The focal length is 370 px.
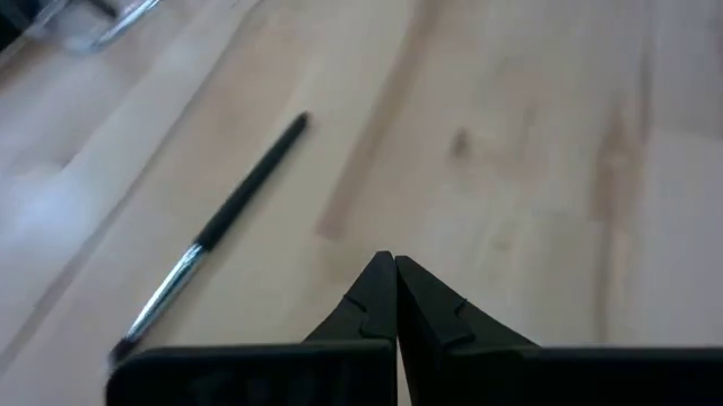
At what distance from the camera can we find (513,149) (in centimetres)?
17.5

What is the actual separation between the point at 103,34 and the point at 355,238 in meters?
0.20

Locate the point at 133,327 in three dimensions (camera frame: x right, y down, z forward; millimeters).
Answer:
(-90, 48, 142)

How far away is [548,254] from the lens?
0.15 metres

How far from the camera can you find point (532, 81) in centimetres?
19.4

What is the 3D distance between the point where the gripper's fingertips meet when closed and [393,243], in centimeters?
4.6

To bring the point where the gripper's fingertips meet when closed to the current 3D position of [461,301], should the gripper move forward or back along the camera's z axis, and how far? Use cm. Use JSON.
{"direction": "back", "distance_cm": 3.4}

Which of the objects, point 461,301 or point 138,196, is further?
point 138,196

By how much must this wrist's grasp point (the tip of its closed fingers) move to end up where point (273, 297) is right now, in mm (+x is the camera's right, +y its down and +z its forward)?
(-47, 18, 37)

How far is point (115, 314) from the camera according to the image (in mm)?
146

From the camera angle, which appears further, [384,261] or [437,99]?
[437,99]

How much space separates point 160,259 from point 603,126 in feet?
0.71

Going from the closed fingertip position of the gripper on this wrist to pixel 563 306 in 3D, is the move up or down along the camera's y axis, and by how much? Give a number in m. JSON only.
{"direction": "down", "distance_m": 0.020}

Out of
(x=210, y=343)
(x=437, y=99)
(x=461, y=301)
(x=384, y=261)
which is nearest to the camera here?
(x=461, y=301)

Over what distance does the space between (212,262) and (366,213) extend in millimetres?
69

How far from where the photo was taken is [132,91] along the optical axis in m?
0.20

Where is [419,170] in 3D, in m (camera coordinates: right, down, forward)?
(0.026, -0.017, 0.171)

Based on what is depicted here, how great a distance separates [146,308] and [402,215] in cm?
11.1

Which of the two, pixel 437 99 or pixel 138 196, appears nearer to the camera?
pixel 138 196

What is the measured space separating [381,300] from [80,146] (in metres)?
0.19

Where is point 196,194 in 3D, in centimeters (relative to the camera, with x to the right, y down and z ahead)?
(-7.8, -0.5, 16.9)

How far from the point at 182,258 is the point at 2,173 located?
111 millimetres

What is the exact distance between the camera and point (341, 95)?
0.635 feet

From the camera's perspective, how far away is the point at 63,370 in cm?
13.7

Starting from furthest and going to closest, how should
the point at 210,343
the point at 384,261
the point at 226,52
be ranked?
the point at 226,52, the point at 210,343, the point at 384,261

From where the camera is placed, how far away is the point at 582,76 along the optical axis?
7.66 inches

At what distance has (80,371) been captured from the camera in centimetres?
13.6
